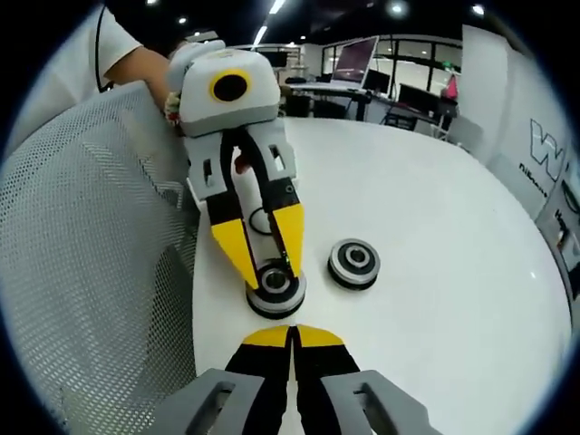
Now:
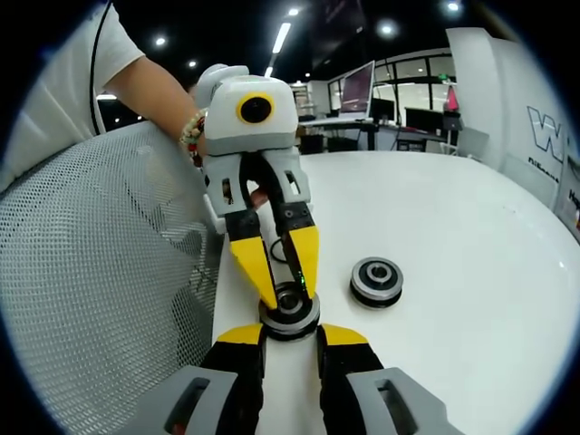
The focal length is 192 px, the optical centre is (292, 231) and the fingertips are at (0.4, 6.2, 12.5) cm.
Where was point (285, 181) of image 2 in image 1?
[270, 157]
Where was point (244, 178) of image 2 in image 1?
[226, 155]
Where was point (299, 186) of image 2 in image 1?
[284, 161]
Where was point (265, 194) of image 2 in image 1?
[248, 164]
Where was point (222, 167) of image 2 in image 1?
[202, 147]
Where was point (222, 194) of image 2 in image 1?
[203, 174]
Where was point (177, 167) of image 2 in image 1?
[158, 127]
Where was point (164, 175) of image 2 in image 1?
[146, 134]
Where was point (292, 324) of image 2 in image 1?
[278, 303]
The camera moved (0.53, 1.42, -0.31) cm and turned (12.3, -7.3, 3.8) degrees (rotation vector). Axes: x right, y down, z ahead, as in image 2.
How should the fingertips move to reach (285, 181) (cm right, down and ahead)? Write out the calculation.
Same point in image 1: (270, 157)
Lens distortion: too large to triangulate
Estimated depth ≈ 14.6 cm
Right of the camera = (x - centre x) × depth / focal length = (285 - 292) × 14.6 / 192 = -0.5 cm
Down from the camera = (y - centre y) × depth / focal length = (181 - 231) × 14.6 / 192 = -3.8 cm
Offset = (right, down, depth) - fingertips = (-0.5, -3.8, 14.6) - (0.4, 6.2, 12.5) = (-0.9, -10.0, 2.1) cm
If I closed now, would that point be between the fingertips? no
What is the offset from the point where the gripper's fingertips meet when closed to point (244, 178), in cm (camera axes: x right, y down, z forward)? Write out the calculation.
Same point in image 1: (226, 155)
Lens distortion: too large to triangulate
Estimated depth ≈ 15.2 cm
Right of the camera ≈ -4.0 cm
Down from the camera ≈ -4.3 cm
Offset = (right, down, depth) - fingertips = (-4.0, -4.3, 15.2) - (0.4, 6.2, 12.5) = (-4.4, -10.5, 2.7) cm
If I closed now, would that point be between the fingertips? no
